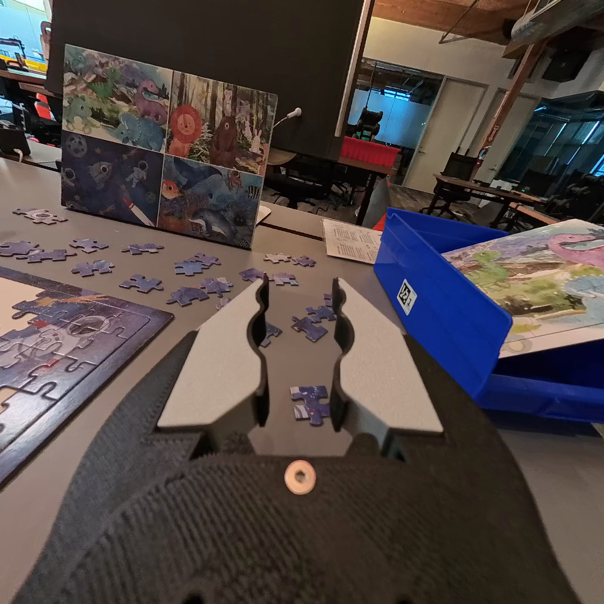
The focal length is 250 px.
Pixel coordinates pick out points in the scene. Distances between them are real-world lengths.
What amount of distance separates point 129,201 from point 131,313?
24.7 centimetres

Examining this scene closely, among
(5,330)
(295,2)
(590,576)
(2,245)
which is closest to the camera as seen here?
(590,576)

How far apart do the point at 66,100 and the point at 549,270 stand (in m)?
0.695

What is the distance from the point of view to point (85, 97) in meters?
0.365

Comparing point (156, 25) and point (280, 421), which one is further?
point (156, 25)

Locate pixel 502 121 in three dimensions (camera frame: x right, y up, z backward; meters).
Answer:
(3.937, 3.548, -4.975)

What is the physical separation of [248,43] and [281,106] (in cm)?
9.3

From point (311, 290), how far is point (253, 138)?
0.243 meters

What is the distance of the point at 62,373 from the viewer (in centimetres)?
18.3

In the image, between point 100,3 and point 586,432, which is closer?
point 586,432

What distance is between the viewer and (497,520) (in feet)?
0.156

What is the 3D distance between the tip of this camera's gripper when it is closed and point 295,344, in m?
0.119

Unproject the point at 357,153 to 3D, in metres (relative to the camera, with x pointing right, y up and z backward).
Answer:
(0.337, 0.892, -1.528)

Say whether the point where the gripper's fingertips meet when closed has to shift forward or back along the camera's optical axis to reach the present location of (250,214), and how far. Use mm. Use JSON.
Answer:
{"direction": "forward", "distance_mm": 243}

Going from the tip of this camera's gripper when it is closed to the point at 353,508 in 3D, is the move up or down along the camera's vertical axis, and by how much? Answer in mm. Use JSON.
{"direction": "down", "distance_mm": 52}

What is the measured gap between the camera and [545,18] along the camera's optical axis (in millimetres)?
3344

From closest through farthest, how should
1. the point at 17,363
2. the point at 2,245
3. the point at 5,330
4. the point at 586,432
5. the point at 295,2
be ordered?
1. the point at 17,363
2. the point at 5,330
3. the point at 586,432
4. the point at 2,245
5. the point at 295,2

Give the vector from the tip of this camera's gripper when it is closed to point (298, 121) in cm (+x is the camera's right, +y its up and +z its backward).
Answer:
(-0.6, 26.6, -24.3)

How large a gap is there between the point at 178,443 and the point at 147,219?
434 mm

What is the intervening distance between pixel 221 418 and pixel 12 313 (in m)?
0.277

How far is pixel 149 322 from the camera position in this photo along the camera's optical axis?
0.789ft

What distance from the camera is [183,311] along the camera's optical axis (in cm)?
26.2

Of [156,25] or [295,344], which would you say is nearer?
[295,344]

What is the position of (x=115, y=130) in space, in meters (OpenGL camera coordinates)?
(-0.275, 0.254, -0.374)

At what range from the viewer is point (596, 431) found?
0.239 m

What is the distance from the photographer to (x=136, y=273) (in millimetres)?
300

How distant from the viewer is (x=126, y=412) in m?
0.065
